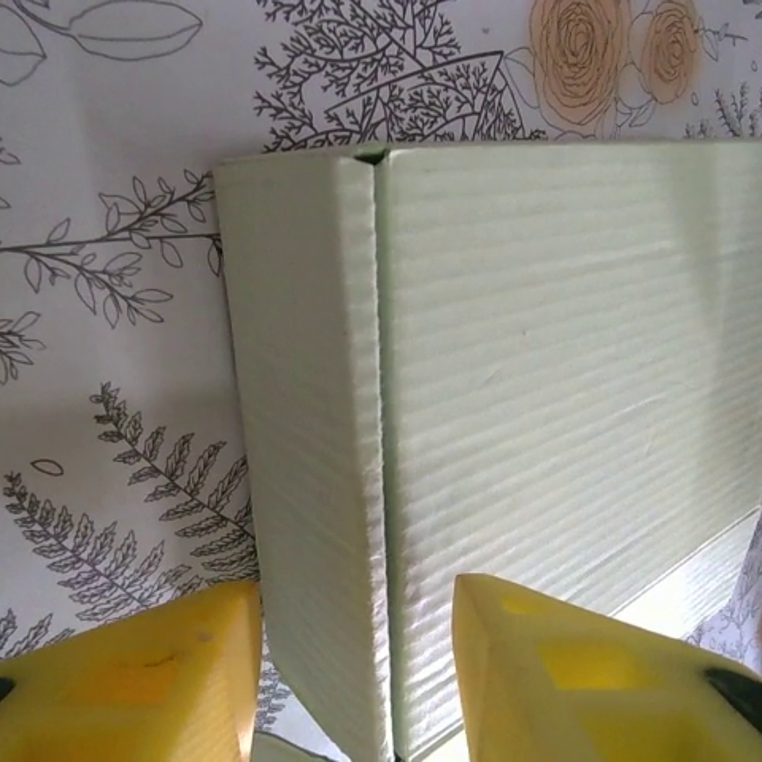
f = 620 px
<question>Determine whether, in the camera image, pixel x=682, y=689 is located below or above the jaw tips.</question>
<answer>below</answer>
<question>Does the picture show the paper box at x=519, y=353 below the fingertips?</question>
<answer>no</answer>
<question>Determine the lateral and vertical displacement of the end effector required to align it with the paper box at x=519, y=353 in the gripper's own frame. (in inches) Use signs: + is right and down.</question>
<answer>[1.0, -1.3]</answer>
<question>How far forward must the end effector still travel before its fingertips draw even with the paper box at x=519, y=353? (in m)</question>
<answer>0.023</answer>
